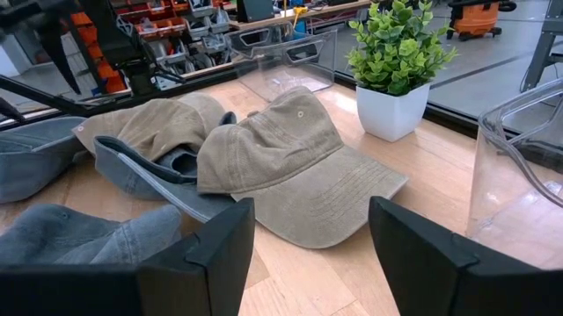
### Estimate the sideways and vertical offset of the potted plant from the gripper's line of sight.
Right by 4.5 in, up by 2.1 in.

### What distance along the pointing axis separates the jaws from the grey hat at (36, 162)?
10.0 in.

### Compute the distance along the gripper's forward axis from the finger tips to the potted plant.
9.0 in.

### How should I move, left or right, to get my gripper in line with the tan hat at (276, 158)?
Left.

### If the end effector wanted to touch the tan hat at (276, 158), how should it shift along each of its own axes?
Left by 0.7 in, down by 1.6 in, forward by 6.6 in.

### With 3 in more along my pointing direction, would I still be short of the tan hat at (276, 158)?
Yes.

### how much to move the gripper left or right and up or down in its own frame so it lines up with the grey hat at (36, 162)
Left by 13.4 in, down by 3.1 in.

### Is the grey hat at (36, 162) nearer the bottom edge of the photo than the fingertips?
No.

